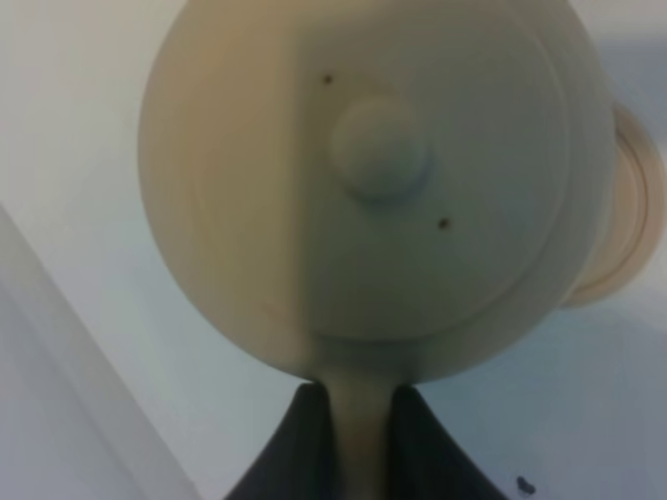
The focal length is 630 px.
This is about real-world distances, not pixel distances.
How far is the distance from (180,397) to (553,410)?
0.195 meters

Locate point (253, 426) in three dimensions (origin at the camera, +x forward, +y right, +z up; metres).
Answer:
(0.306, -0.038, -0.087)

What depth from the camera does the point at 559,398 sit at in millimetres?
203

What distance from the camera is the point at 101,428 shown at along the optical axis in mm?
344

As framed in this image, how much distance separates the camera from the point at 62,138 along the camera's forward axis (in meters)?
0.322

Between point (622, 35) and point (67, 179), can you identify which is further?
point (67, 179)

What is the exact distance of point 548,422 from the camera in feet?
0.683

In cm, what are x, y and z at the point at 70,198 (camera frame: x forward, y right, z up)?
(32.9, -13.5, 2.5)

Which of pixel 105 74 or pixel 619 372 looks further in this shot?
pixel 105 74

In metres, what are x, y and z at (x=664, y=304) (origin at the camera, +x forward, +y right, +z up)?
(0.173, 0.090, -0.016)

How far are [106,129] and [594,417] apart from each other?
24.1 cm

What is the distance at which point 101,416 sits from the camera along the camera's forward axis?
0.344 meters

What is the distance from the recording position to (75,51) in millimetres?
299

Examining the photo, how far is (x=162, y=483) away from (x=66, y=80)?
212 millimetres

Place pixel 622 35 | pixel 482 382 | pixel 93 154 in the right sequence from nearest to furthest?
1. pixel 622 35
2. pixel 482 382
3. pixel 93 154

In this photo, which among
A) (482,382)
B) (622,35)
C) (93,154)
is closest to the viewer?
(622,35)

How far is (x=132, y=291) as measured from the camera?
325 mm

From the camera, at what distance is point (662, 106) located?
0.159 meters

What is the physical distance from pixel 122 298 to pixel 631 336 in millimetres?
243

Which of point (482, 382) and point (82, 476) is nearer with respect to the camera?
point (482, 382)

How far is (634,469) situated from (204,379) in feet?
0.647

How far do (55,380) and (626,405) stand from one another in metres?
0.285

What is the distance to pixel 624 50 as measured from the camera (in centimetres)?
15.9
